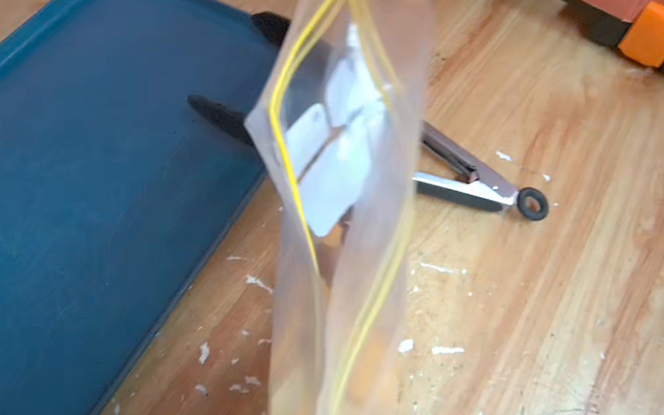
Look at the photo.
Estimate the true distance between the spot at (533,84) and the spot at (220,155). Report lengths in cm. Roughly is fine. 26
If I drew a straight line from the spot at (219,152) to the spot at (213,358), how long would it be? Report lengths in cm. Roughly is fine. 14
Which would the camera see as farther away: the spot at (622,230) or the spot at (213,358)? spot at (622,230)
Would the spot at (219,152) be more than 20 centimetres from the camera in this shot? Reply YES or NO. YES
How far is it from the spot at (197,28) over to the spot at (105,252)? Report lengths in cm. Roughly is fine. 21
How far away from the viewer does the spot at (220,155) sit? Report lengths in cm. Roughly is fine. 33
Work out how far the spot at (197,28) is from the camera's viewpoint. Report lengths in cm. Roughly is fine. 40
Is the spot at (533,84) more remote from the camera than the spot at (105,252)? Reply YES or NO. YES
